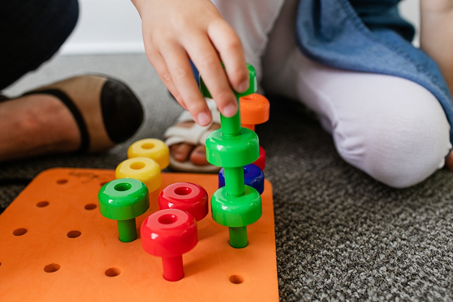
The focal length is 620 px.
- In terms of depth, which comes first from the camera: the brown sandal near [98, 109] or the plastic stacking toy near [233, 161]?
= plastic stacking toy
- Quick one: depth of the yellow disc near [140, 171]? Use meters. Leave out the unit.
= 0.413
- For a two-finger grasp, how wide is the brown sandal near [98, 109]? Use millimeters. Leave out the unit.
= 82
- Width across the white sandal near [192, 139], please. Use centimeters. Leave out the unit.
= 6.5
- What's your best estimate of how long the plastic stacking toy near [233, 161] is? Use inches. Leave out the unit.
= 4.3
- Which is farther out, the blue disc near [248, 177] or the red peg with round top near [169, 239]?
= blue disc
